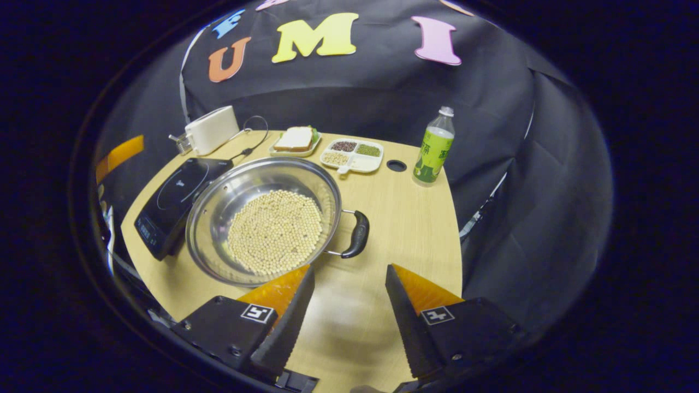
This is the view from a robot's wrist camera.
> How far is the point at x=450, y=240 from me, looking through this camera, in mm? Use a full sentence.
The distance from the camera to the point at x=450, y=240 comes out to 301 mm.
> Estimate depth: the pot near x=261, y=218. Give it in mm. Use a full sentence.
The camera sees the pot near x=261, y=218 at a depth of 303 mm.
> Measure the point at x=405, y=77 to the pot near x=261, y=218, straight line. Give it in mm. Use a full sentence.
The vector from the point at x=405, y=77 to the pot near x=261, y=218 has a length of 675 mm.
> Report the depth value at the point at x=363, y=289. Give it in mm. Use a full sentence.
The estimated depth of the point at x=363, y=289 from the camera is 240 mm.
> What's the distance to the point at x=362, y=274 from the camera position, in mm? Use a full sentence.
The depth of the point at x=362, y=274 is 259 mm.
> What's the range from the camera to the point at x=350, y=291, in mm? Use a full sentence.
By my estimate, the point at x=350, y=291 is 237 mm from the camera.
